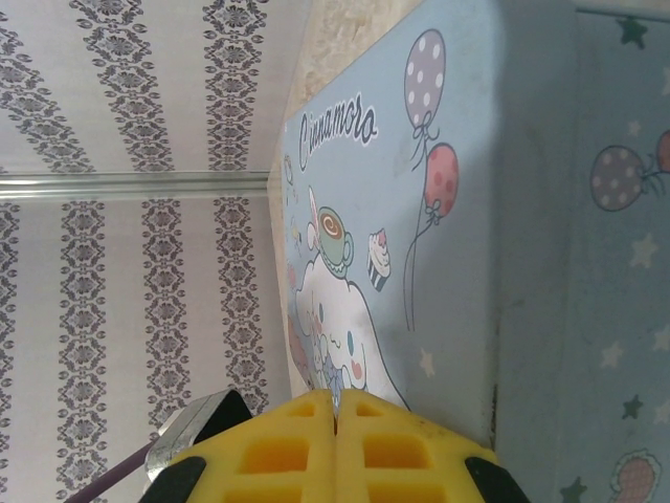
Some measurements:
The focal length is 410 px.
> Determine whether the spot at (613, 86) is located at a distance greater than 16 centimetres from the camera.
no
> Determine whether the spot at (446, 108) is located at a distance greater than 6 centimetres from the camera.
yes
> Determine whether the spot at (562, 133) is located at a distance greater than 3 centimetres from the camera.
yes
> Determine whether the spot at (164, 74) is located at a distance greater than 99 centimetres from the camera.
no
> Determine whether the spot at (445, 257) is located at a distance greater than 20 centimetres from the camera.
no
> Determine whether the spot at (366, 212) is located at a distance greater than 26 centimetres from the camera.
no
